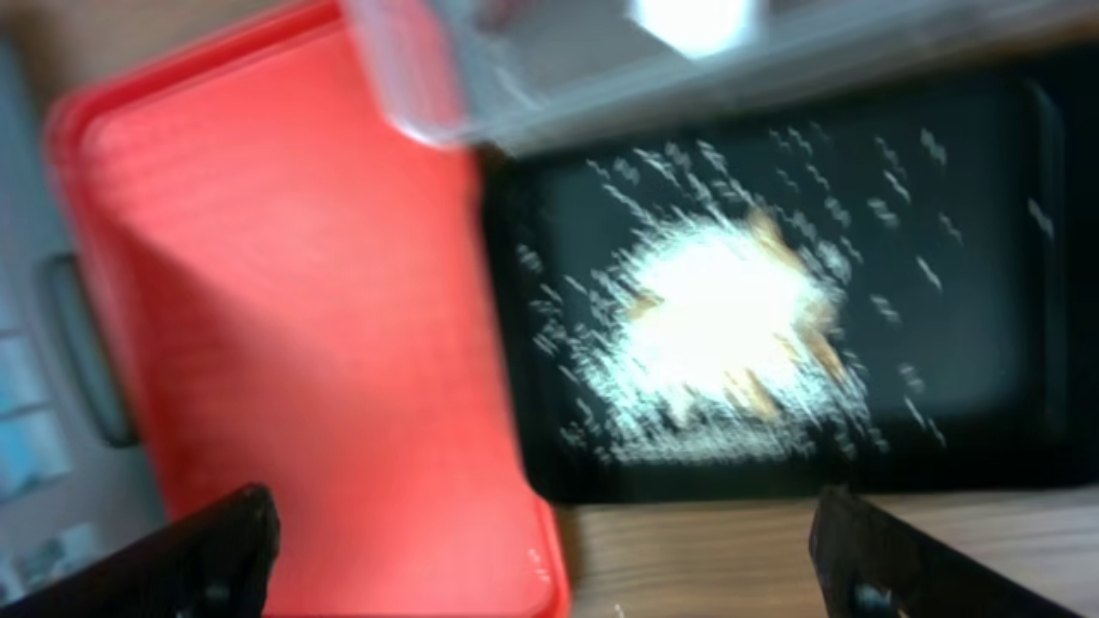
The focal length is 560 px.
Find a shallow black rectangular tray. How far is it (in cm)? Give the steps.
Position in the image: (993, 337)
Endpoints: (507, 360), (1083, 264)
Apparent size = √((1083 − 507)² + (360 − 264)²) = 584 px
Real size ≈ 26.5 cm
Depth = focal length × real size ÷ apparent size = 560 × 26.5 ÷ 584 = 25.4 cm
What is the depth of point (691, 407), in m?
0.303
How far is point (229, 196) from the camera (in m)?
0.359
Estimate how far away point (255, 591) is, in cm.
8.8
